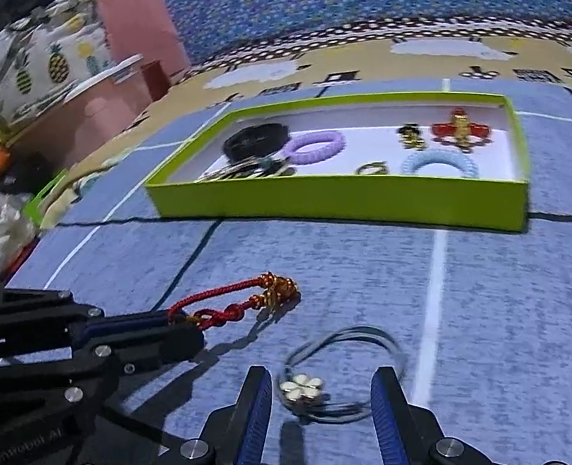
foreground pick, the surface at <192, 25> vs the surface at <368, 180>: The surface at <368, 180>
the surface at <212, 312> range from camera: 0.171 m
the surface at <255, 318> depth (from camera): 0.186 m
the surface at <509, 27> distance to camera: 0.969 m
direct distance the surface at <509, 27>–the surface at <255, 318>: 1.348 m
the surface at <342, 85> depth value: 0.462 m
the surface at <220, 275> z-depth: 0.218 m
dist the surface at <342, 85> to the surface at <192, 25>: 1.300 m
